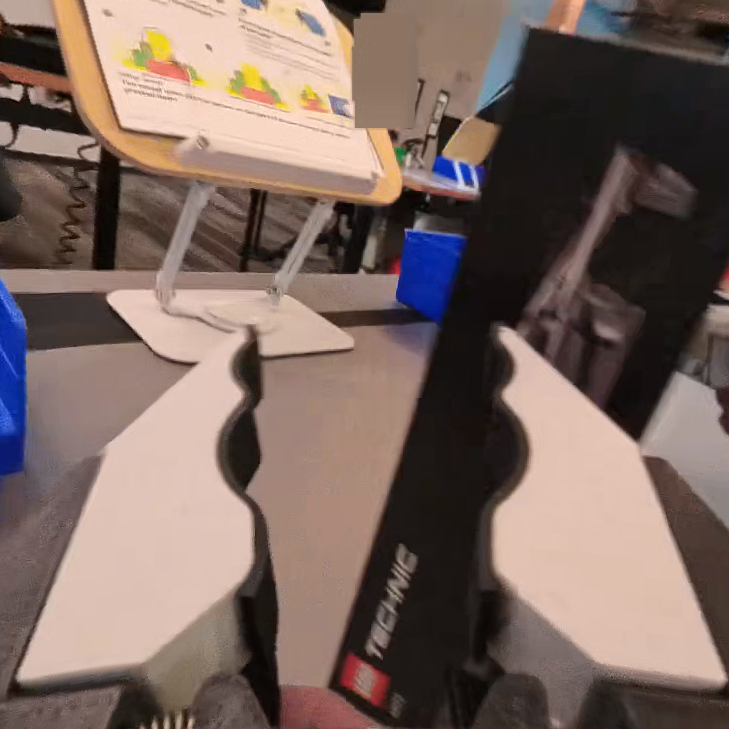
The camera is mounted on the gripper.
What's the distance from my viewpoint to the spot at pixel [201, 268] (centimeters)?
Estimated at 299.1 centimetres.
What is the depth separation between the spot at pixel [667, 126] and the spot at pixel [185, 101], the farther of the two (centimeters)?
Looks like 32.2 centimetres.
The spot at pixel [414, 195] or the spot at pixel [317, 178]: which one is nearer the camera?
The spot at pixel [317, 178], it seems.
